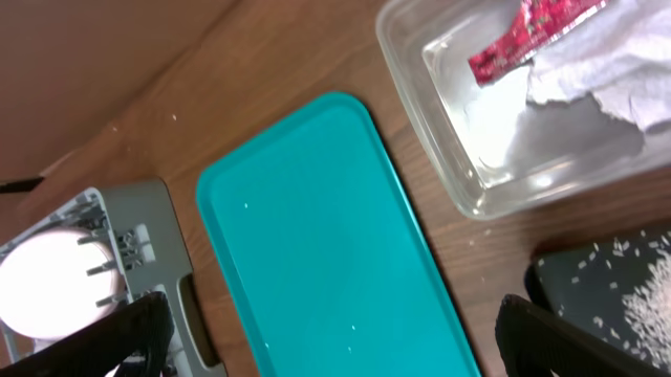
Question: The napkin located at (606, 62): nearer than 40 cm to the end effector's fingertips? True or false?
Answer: True.

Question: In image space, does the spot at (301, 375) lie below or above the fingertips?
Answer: Below.

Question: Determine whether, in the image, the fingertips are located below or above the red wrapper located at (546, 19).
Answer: Below.

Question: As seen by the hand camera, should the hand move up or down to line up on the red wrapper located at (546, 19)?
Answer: Up.

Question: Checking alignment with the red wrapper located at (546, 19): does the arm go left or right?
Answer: Right.

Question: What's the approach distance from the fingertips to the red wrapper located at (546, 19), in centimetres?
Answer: 23.1 cm.

